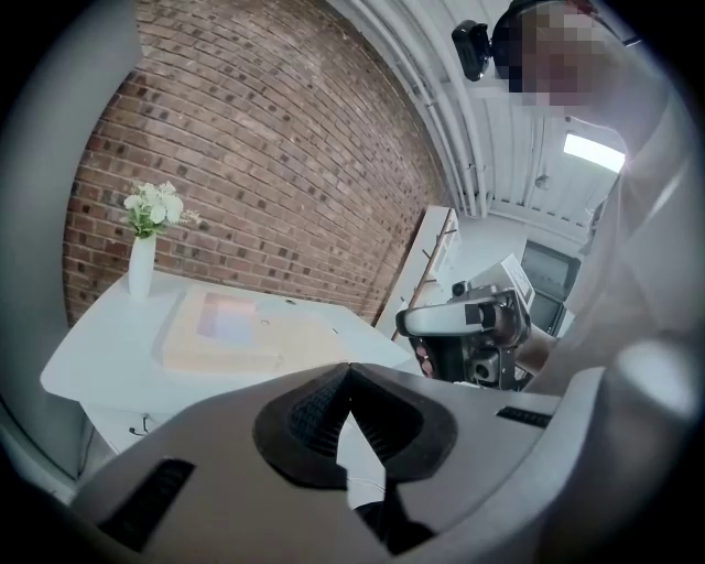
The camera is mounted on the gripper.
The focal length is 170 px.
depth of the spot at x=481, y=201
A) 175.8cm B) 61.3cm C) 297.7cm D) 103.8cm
A
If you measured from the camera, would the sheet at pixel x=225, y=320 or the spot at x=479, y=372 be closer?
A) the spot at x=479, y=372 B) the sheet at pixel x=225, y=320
A
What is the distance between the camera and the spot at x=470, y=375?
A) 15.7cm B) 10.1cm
A
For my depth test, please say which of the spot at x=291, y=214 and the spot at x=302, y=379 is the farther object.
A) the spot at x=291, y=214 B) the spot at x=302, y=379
A
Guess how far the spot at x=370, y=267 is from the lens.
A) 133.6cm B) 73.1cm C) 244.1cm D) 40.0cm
A
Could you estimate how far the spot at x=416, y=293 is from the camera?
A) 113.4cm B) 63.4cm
A
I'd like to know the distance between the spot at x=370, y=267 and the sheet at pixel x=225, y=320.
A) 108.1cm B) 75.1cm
A
